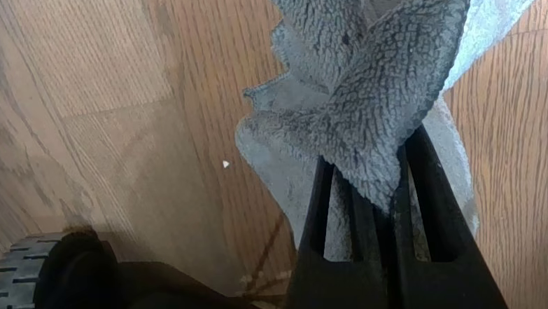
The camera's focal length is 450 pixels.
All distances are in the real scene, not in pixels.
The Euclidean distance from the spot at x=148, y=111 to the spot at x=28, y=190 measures 7.4in.
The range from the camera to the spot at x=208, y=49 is 18.0in.
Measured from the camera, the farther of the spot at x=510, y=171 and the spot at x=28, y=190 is the spot at x=28, y=190.
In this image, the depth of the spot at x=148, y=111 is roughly 19.5in.
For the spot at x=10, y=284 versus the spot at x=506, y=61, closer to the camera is the spot at x=506, y=61.
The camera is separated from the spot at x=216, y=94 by 18.7in.
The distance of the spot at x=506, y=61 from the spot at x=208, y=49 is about 11.5in.
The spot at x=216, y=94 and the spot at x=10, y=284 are 10.7in apart.
